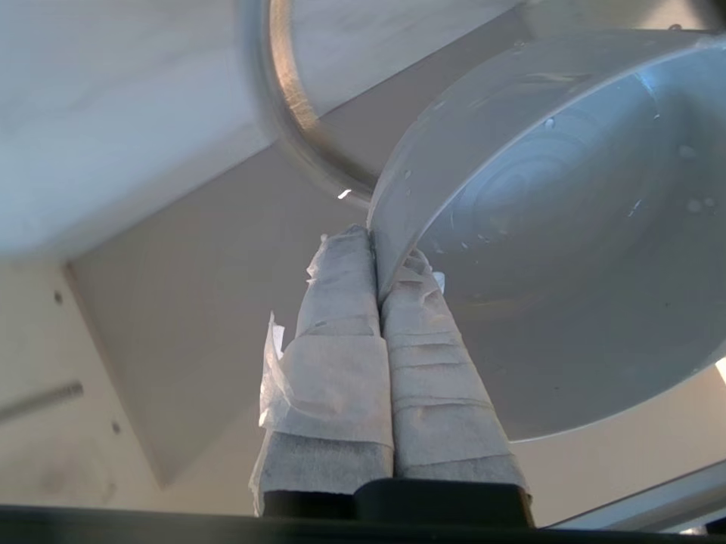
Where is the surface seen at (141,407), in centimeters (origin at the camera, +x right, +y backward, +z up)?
(-31.9, -67.4, -19.6)

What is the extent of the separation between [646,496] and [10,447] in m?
0.737

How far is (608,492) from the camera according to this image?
613mm

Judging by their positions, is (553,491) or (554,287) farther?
(553,491)

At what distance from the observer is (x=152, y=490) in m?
0.658

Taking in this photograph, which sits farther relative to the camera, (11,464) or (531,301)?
(11,464)

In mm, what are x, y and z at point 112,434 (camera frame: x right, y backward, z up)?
(-341, -633, -222)

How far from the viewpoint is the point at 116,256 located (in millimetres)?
677

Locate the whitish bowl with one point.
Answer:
(593, 227)

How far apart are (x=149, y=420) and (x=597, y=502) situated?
599mm

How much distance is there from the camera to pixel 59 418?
0.566 meters

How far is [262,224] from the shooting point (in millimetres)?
649

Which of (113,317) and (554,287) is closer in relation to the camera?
(554,287)

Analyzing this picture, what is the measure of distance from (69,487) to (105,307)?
9.72 inches

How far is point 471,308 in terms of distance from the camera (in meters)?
0.207

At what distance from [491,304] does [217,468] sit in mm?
591

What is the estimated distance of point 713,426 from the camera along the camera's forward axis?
1.997 ft

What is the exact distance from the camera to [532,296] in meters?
0.208
